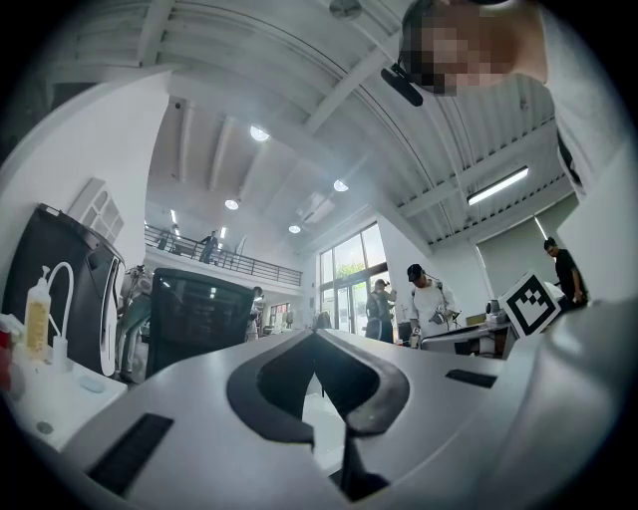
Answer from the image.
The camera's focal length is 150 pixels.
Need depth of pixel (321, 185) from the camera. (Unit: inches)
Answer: 195.3
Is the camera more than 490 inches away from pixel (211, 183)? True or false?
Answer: false
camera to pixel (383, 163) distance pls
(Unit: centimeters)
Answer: 158.7
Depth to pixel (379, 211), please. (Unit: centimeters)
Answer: 204.5
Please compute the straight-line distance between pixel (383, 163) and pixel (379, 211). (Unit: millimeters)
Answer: 680
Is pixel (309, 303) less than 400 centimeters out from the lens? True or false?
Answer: false
